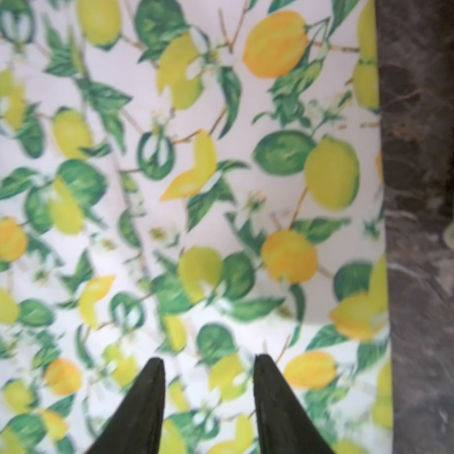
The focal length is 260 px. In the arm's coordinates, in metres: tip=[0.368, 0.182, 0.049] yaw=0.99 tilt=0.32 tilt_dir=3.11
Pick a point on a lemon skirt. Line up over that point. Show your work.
Lemon skirt: pixel (115, 174)
Going straight down, the gripper lands at: (218, 323)
Offset right in the picture ~ -0.049 m
Offset up in the picture ~ 0.067 m
Picture right, in the arm's axes = (cos(yaw), sin(yaw)) = (cos(0.99), sin(0.99)) = (0.549, 0.836)
Picture up, in the arm's axes = (-sin(yaw), cos(yaw)) = (-0.836, 0.549)
Move = offset right * picture right + offset up * picture up = -0.049 * (0.549, 0.836) + 0.067 * (-0.836, 0.549) = (-0.083, -0.004) m
Target = tip + move = (0.368, 0.182) + (-0.083, -0.004) = (0.285, 0.178) m
Length of the move = sqrt((-0.083)**2 + (-0.004)**2) = 0.083 m
Lined up to begin with (within 0.02 m)? 0.083 >= 0.02, so no
